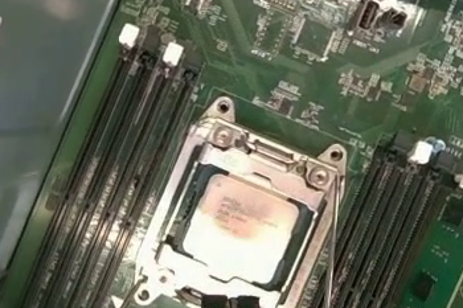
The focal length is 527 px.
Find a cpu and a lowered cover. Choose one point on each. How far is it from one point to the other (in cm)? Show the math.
Cpu: pixel (236, 221), depth ≈ 23.2 cm
Lowered cover: pixel (269, 156), depth ≈ 23.4 cm
Offset in the image plane ≈ 3.2 cm
Depth offset = 23.4 - 23.2 = 0.2 cm
Distance = √(offset in the image plane² + depth offset²) = √(3.2² + 0.2²) = 3.2 cm
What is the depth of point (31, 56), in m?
0.172
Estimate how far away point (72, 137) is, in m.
0.243
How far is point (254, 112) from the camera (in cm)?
24.0
